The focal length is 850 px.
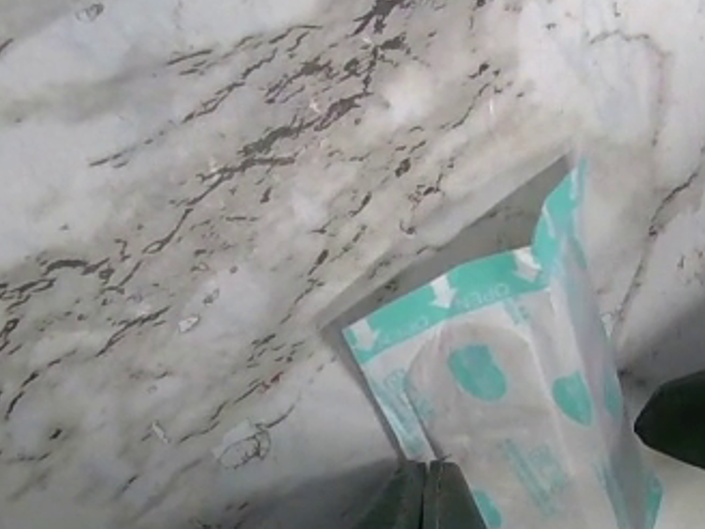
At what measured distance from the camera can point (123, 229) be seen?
0.114 m

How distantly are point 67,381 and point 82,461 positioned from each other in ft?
0.038

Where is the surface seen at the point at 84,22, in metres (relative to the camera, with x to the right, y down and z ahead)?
(-0.031, -0.028, 0.107)

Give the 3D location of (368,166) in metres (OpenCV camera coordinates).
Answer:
(0.003, -0.015, 0.132)

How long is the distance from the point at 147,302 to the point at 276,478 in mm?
36

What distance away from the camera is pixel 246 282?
0.124 metres

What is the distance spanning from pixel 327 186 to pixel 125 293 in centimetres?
3.3

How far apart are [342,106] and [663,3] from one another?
0.075 meters

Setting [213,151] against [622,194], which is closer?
[213,151]

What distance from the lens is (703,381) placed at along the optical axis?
16.2cm

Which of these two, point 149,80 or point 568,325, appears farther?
point 568,325

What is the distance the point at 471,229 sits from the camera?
0.479 feet

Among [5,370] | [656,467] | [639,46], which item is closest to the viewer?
[5,370]

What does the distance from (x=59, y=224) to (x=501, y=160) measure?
73 millimetres

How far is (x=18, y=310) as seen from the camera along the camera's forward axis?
4.27 inches

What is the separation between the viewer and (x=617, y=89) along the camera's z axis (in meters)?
0.160

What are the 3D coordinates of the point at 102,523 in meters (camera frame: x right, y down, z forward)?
(-0.035, 0.036, 0.119)

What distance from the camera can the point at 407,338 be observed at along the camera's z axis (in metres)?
0.140

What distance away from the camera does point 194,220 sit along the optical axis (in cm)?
11.9

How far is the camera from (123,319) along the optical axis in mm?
116

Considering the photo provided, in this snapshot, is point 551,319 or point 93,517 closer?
point 93,517

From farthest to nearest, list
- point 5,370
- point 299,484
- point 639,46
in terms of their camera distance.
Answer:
1. point 639,46
2. point 299,484
3. point 5,370

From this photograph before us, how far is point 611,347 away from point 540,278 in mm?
38
